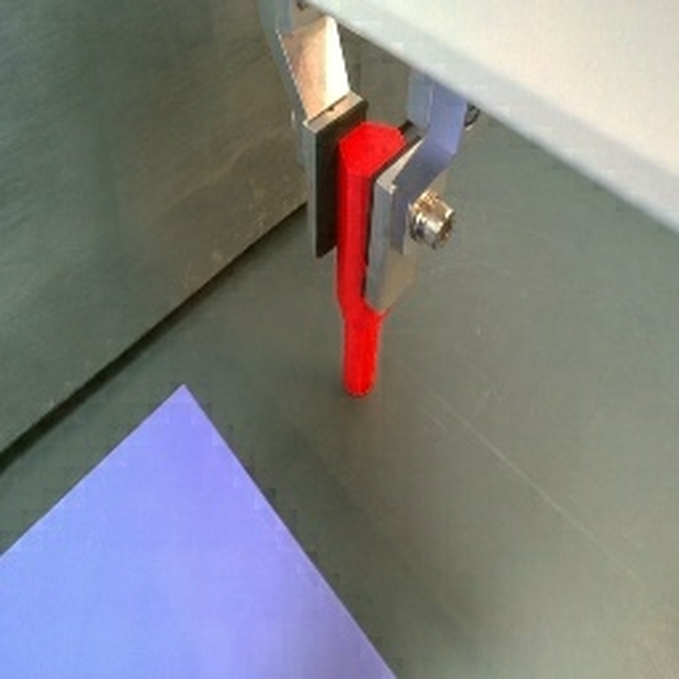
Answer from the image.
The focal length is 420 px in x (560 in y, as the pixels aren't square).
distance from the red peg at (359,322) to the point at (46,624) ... 126 millimeters
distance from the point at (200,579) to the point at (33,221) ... 158 millimeters
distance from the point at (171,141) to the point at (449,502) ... 196 millimeters
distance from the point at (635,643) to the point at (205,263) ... 229 millimeters
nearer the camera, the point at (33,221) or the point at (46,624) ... the point at (46,624)
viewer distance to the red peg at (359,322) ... 176 millimeters
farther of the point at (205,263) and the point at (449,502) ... the point at (205,263)
